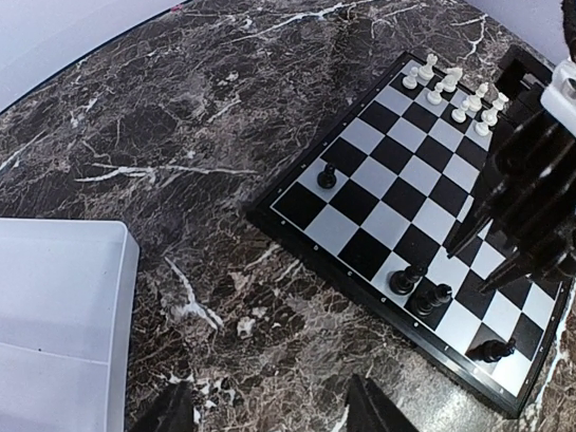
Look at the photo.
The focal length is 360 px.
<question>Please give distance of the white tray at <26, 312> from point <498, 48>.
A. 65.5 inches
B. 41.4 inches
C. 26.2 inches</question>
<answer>C.</answer>
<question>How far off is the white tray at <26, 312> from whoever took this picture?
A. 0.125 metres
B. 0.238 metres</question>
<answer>B.</answer>
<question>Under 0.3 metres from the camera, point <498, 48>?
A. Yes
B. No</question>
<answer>B.</answer>
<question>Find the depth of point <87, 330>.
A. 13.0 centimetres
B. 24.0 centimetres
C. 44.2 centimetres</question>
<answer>B.</answer>
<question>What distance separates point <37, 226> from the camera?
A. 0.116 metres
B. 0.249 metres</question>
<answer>B.</answer>
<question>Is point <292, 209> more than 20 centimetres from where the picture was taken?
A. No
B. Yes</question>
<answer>B.</answer>
